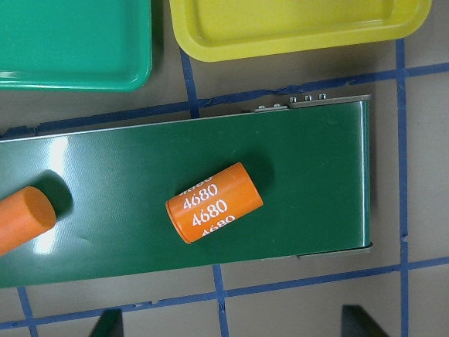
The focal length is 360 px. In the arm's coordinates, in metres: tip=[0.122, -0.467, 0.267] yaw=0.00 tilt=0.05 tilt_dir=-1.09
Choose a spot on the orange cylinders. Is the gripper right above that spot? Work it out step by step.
Orange cylinders: at (214, 203)
Where the gripper would land: (212, 218)
Offset right in the image ~ 0.002 m
Offset up in the image ~ 0.015 m
Image right, in the arm's axes = (cos(yaw), sin(yaw)) = (cos(0.00), sin(0.00)) = (1.000, 0.000)
Image up, in the arm's axes = (-sin(yaw), cos(yaw)) = (0.000, 1.000)
Move = offset right * image right + offset up * image up = 0.002 * (1.000, 0.000) + 0.015 * (0.000, 1.000) = (0.002, 0.015) m
Goal = tip + move = (0.122, -0.467) + (0.002, 0.015) = (0.124, -0.452) m
Distance to move = sqrt(0.002**2 + 0.015**2) = 0.015 m
Lined up (within 0.02 m)? 0.015 < 0.02, so yes
